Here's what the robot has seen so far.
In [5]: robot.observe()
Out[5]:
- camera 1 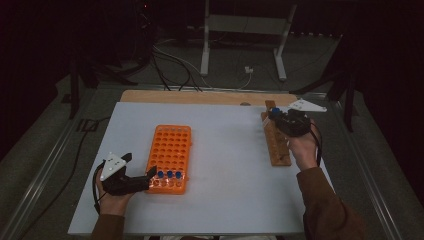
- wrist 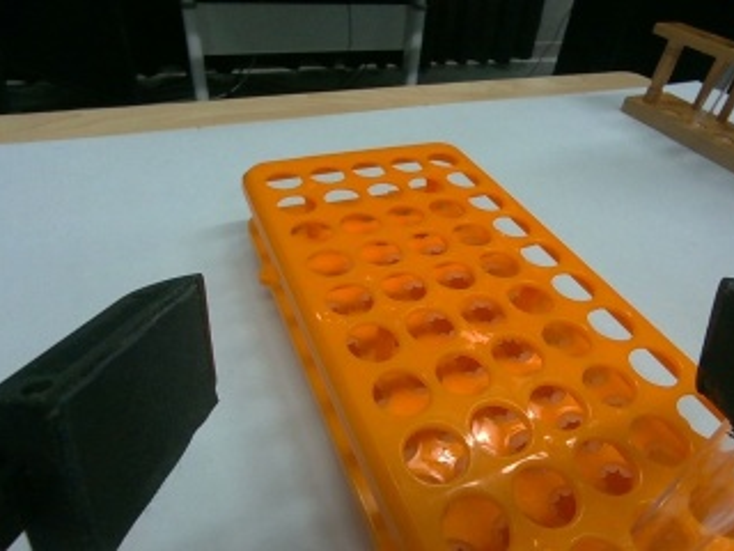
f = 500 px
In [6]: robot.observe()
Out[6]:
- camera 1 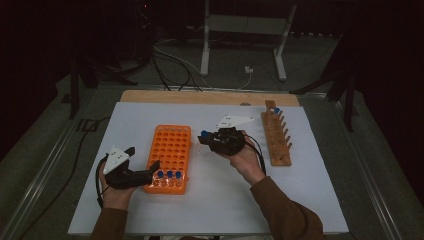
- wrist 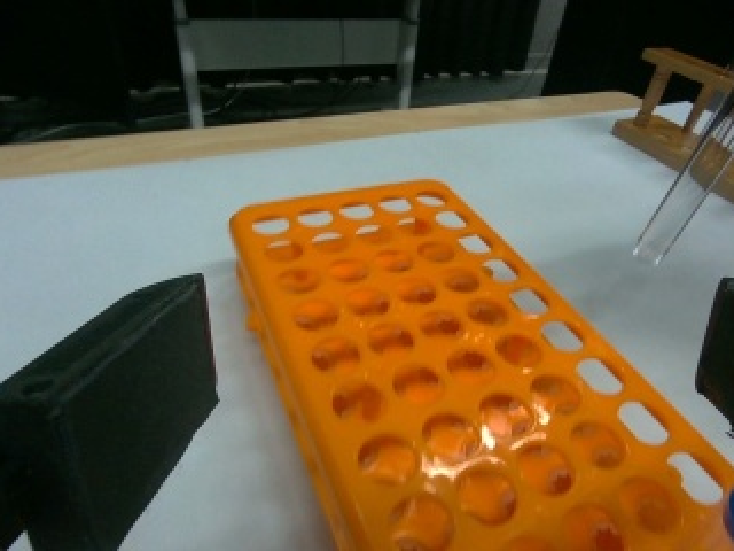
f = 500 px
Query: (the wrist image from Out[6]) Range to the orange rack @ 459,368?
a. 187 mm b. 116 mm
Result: a
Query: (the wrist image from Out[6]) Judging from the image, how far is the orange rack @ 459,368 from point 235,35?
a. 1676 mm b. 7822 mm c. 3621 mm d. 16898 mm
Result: a
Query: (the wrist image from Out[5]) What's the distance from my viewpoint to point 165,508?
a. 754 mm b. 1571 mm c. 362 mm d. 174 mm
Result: d
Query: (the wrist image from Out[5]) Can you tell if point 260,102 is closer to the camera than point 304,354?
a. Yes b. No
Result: b
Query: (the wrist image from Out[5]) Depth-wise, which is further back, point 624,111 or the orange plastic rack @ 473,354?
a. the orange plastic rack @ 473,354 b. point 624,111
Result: b
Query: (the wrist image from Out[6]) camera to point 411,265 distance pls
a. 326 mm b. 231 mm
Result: b
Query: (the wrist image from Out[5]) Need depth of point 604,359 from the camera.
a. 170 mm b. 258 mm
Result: a
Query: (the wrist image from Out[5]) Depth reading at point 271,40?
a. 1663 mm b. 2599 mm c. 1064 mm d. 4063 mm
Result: a
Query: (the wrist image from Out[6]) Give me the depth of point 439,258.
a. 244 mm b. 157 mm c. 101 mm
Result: a
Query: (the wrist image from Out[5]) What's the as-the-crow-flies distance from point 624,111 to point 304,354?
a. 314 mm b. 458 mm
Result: b
